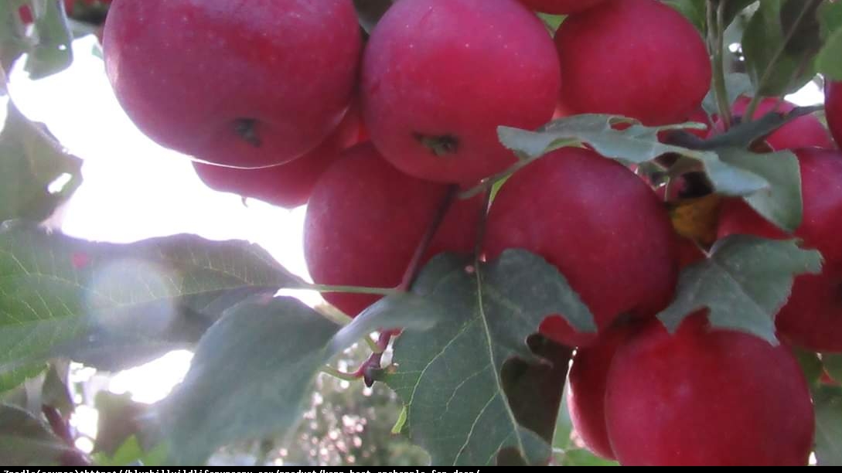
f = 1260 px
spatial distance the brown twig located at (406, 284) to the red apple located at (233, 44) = 6cm
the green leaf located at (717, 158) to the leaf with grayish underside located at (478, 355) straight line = 6cm
